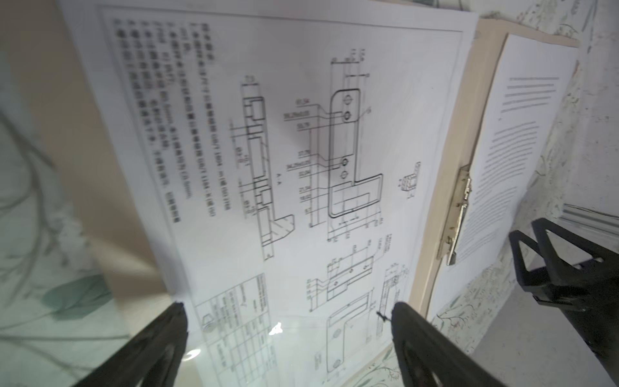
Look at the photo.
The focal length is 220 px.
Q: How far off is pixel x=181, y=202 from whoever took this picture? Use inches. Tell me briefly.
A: Approximately 3.5 in.
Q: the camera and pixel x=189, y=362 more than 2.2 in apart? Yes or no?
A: Yes.
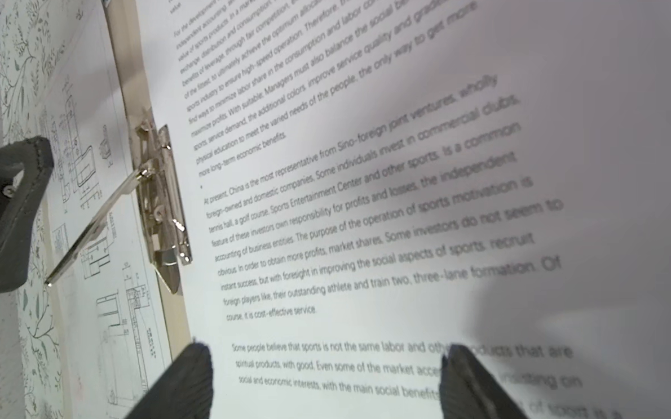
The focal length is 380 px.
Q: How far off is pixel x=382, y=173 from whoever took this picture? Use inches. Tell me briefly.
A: Approximately 4.8 in.
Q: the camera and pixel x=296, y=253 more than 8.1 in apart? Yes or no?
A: No.
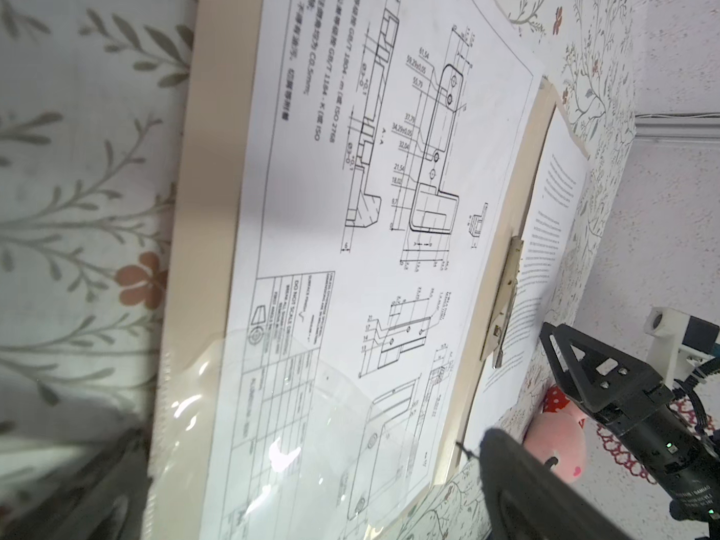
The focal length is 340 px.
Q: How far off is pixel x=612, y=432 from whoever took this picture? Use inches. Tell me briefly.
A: Approximately 15.1 in.
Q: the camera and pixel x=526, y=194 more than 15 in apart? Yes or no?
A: No.
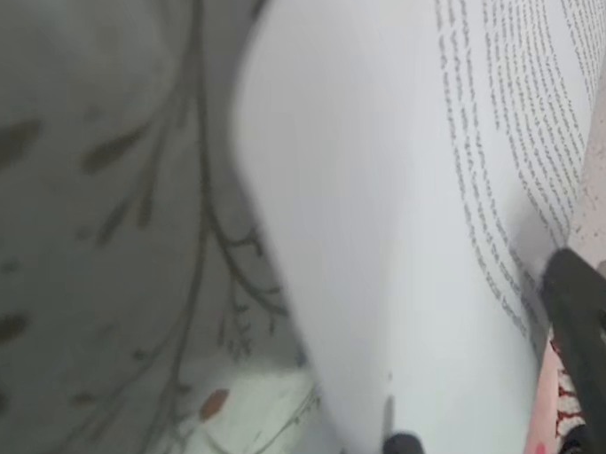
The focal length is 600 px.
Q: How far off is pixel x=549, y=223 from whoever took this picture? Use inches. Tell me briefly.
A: Approximately 6.8 in.
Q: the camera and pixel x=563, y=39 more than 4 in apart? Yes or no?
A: Yes.
